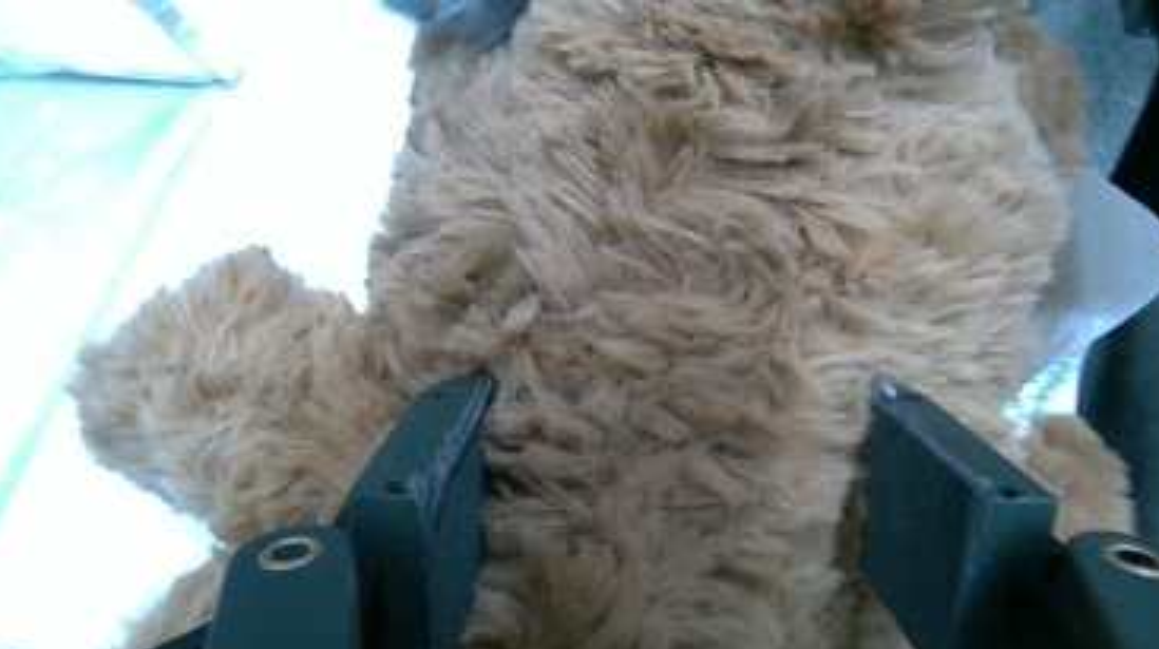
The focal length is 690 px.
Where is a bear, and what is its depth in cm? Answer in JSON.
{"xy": [695, 235], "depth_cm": 9.7}
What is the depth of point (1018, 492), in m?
0.07
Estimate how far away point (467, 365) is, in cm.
10.3
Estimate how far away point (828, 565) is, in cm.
9.3
